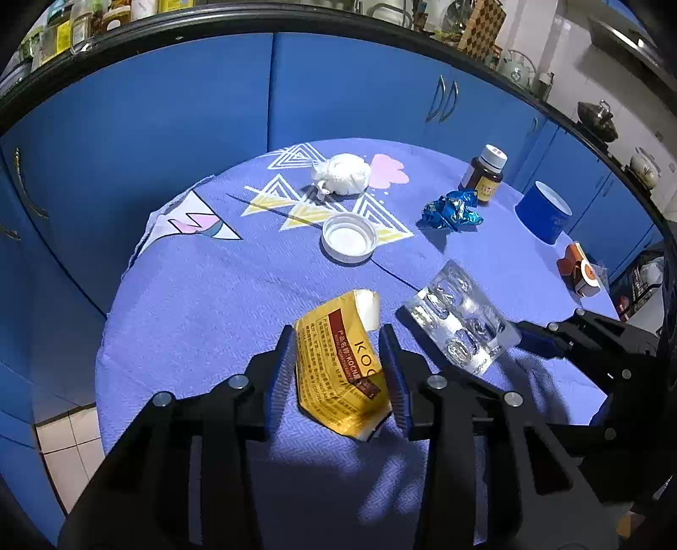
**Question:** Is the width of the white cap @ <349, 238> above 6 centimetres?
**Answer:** no

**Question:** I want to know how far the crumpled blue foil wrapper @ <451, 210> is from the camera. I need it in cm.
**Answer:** 20.3 centimetres

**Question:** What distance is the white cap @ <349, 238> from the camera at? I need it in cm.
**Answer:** 18.7 centimetres

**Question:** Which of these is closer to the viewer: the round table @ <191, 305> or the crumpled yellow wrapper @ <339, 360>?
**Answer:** the crumpled yellow wrapper

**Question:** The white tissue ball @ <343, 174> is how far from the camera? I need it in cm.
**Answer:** 20.8 centimetres

